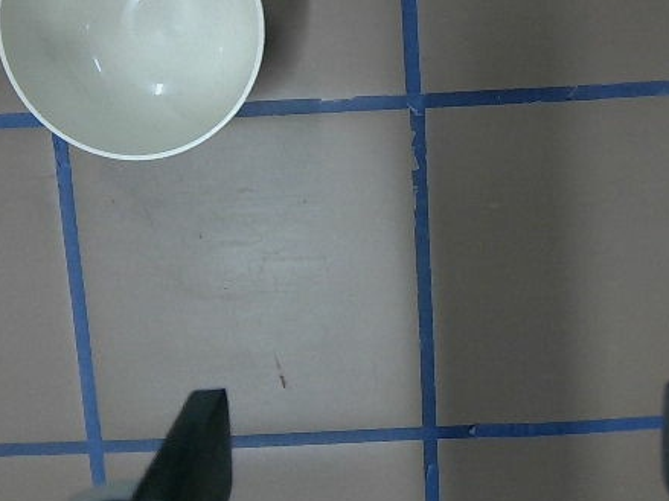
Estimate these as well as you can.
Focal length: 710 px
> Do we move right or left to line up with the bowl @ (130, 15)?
Left
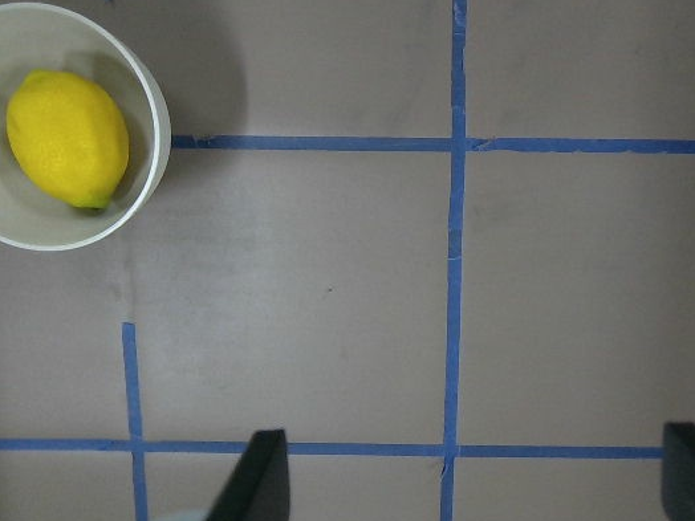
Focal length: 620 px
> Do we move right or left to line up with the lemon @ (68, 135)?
Left
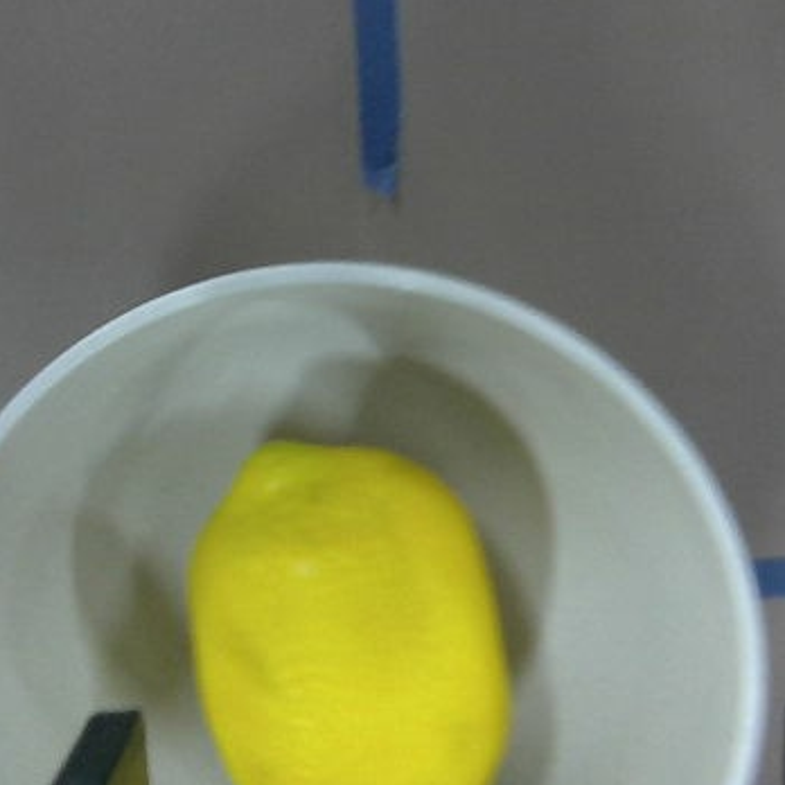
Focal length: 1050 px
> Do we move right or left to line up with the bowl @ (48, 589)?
Left
